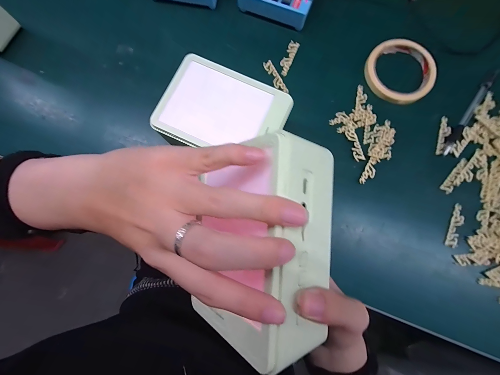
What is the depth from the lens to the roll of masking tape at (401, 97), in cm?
31.2
